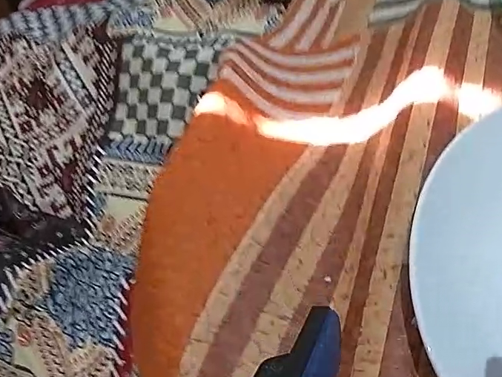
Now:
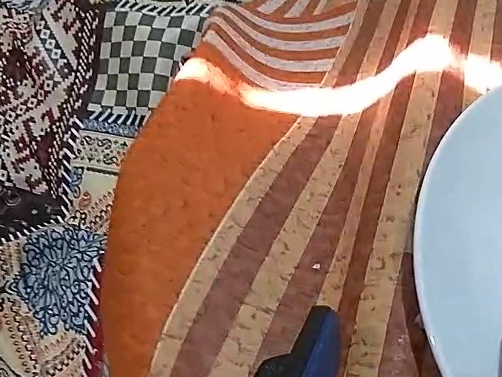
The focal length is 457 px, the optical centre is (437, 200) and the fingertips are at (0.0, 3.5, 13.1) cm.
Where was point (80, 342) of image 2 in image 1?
[108, 355]
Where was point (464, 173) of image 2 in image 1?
[457, 191]
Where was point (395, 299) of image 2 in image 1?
[395, 305]
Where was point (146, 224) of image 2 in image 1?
[174, 244]
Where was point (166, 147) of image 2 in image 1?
[190, 175]
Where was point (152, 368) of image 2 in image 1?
[181, 369]
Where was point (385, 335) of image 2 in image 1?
[386, 335]
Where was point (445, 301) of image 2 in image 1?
[438, 306]
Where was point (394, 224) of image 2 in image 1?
[394, 240]
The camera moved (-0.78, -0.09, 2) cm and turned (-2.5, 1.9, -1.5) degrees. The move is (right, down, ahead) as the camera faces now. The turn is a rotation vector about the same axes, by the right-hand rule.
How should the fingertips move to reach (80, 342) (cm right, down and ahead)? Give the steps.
Match in image 1: (108, 355)
Lens distortion: significant, but it mostly cancels in the depth
Corrected for the turn = (108, 355) rotated by (2.5, -1.9, 1.5) degrees = (85, 328)
Parallax in y = 328 − 342 = -14 px
Pixels from centre = 328 − 200 = 128 px
Depth = (focal length × move down − pixels from centre × move ahead) ÷ parallax = (457 × (-0.09) − 128 × 2) ÷ (-14) = (-41.13 − 256) ÷ (-14) = -297.13 ÷ (-14) = 21.2 cm
Right of the camera ≈ -22.5 cm
Down from the camera ≈ 9.0 cm
Offset = (right, down, depth) − fingertips = (-22.5, 9.0, 21.2) − (0.0, 3.5, 13.1) = (-22.5, 5.5, 8.1) cm
Between the fingers? no
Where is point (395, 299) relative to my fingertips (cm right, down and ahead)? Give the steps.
Match in image 1: (395, 305)
Lens distortion: small
Corrected for the turn = (395, 305) rotated by (2.5, -1.9, 1.5) degrees = (378, 283)
Parallax in x = 378 − 395 = -17 px
Pixels from centre = 378 − 437 = -59 px
Depth = (focal length × move right − pixels from centre × move ahead) ÷ parallax = (457 × (-0.78) − (-59) × 2) ÷ (-17) = (-356.46 − (-118)) ÷ (-17) = -238.46 ÷ (-17) = 14.0 cm
Right of the camera = (x − centre x) × depth ÷ focal length = (395 − 437) × 14.0 ÷ 457 = -1.3 cm
Down from the camera = (y − centre y) × depth ÷ focal length = (299 − 200) × 14.0 ÷ 457 = 3.0 cm
Offset = (right, down, depth) − fingertips = (-1.3, 3.0, 14.0) − (0.0, 3.5, 13.1) = (-1.3, -0.5, 0.9) cm
Between the fingers? maybe
